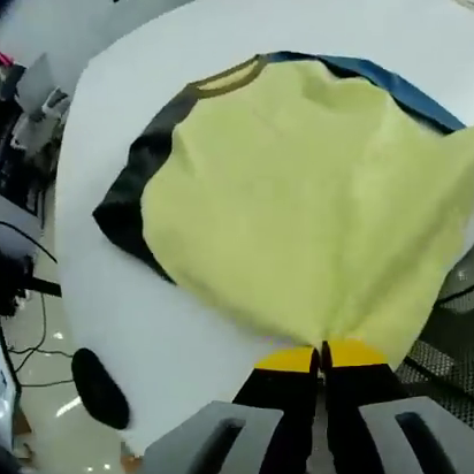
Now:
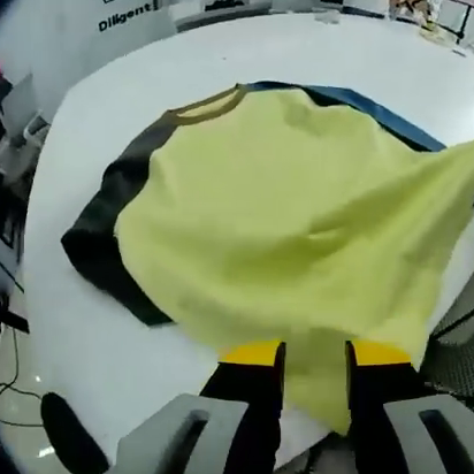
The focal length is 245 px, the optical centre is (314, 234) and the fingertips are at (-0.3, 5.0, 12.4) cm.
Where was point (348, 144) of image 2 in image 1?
[362, 120]
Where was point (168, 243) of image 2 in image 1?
[190, 215]
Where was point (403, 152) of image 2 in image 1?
[415, 130]
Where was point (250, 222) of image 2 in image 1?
[264, 198]
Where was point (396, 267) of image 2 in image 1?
[400, 249]
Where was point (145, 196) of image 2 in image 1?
[168, 170]
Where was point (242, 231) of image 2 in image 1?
[258, 207]
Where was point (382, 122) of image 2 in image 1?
[397, 98]
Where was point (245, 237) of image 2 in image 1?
[259, 213]
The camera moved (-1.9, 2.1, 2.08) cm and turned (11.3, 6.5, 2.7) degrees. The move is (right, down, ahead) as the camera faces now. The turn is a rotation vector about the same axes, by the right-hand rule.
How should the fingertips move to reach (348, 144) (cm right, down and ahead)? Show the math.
Same point in image 1: (362, 120)
Lens distortion: too large to triangulate
Estimated depth ≈ 27.6 cm
Right of the camera ≈ 4.0 cm
Down from the camera ≈ -10.7 cm
From the fingertips = (right, down, depth) − fingertips = (4.0, -10.7, 27.6) − (-0.3, 5.0, 12.4) = (4.3, -15.7, 15.2) cm
Is that point where the fingertips would close? no
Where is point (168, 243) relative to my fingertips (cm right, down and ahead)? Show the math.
Same point in image 1: (190, 215)
Lens distortion: too large to triangulate
Estimated depth ≈ 17.1 cm
Right of the camera ≈ -11.7 cm
Down from the camera ≈ 0.7 cm
From the fingertips = (right, down, depth) − fingertips = (-11.7, 0.7, 17.1) − (-0.3, 5.0, 12.4) = (-11.4, -4.3, 4.7) cm
Is that point where the fingertips would close? no
